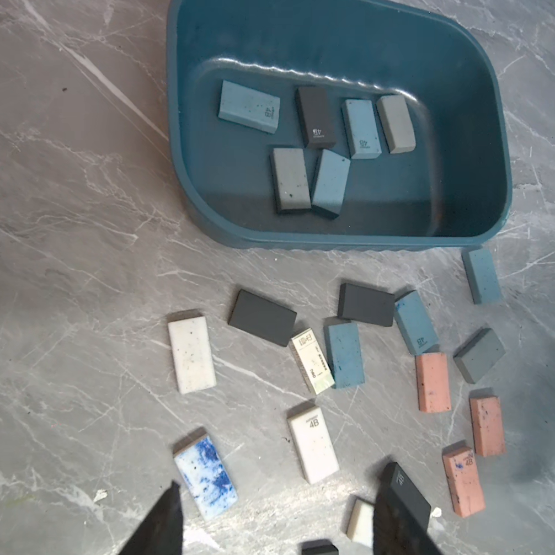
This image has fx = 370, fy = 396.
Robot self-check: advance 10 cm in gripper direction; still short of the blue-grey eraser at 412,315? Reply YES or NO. YES.
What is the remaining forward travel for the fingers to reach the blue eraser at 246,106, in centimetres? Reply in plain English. Roughly 24.2 cm.
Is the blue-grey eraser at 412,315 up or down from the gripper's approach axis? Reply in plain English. Go down.
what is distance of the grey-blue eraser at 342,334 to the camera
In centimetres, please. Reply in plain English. It's roughly 27.8 cm from the lens.
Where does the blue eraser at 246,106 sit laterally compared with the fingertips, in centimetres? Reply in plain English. Probably 2.5 cm left.
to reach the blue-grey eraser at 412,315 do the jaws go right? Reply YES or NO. YES.
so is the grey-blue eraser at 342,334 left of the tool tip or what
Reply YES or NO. NO.
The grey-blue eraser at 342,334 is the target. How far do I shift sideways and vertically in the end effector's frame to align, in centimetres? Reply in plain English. Move 4.6 cm right and 6.1 cm down.
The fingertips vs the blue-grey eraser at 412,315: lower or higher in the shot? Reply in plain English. The fingertips are lower in the shot.
